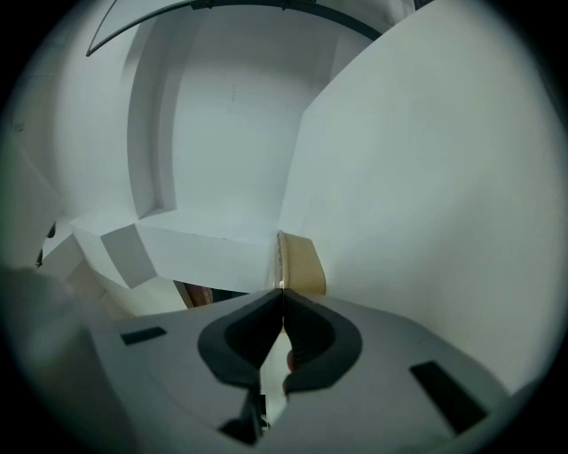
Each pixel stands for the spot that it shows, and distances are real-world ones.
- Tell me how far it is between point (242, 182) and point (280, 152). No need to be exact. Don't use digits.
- Twenty-two centimetres
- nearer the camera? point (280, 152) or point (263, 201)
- Point (280, 152)
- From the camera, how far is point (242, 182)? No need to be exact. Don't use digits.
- Sixty-one centimetres
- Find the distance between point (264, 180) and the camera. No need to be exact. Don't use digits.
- Sixty-one centimetres
